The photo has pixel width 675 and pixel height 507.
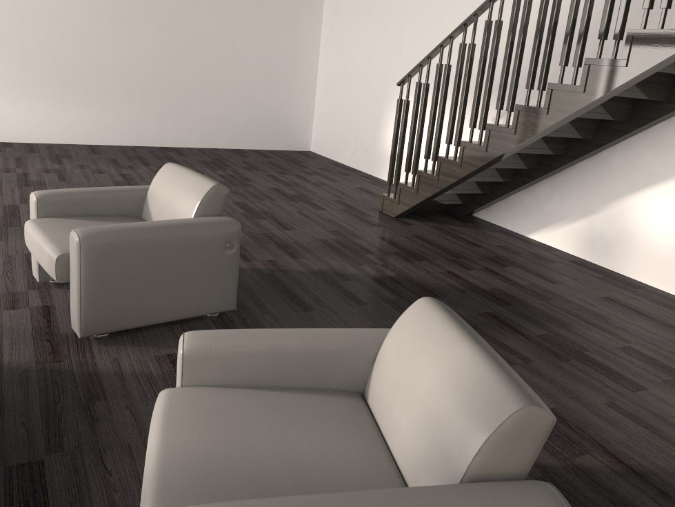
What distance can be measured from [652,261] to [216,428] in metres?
4.07

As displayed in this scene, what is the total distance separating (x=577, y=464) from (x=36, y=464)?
1.95m

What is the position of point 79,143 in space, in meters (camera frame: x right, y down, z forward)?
(-3.45, -1.47, 8.16)

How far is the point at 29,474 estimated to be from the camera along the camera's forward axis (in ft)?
6.65

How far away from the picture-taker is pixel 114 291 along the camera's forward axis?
2.90 m

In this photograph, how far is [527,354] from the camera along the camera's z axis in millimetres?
3273

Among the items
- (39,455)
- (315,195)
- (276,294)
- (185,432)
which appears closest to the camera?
(185,432)

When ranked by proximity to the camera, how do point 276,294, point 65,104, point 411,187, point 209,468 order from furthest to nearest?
point 65,104 > point 411,187 > point 276,294 > point 209,468

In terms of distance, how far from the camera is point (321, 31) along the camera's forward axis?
923 centimetres

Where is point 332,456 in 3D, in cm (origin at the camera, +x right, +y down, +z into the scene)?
(-1, 53, 161)

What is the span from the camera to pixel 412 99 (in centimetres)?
725

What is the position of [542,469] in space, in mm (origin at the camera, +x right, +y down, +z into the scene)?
(772, 810, 2327)

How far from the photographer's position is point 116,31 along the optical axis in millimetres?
7933

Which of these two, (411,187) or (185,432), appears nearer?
(185,432)

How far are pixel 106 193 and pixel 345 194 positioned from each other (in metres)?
3.56

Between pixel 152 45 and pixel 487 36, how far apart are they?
5203mm

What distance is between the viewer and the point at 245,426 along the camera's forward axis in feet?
5.51

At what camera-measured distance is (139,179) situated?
6.44m

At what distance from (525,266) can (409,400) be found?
3428 millimetres

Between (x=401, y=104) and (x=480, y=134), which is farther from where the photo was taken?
(x=401, y=104)

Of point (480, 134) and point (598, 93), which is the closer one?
point (598, 93)

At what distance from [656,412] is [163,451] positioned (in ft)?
7.52

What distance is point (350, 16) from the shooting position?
843 centimetres
